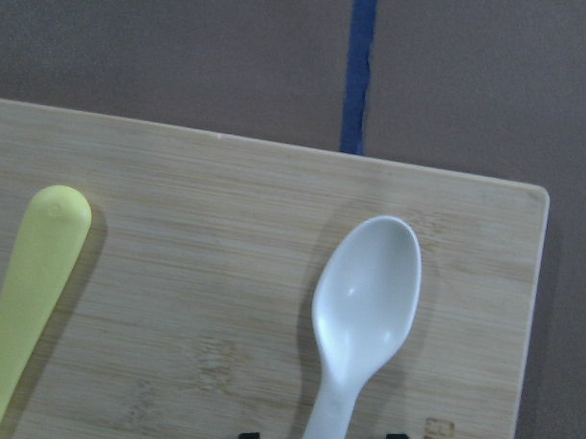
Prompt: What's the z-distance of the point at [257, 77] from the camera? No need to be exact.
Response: ~7 inches

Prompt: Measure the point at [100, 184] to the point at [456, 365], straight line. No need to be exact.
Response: ~6 inches

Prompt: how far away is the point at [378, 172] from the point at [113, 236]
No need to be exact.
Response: ~4 inches

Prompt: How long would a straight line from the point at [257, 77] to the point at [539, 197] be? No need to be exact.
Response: ~4 inches

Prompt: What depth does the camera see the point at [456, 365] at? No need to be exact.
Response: ~6 inches

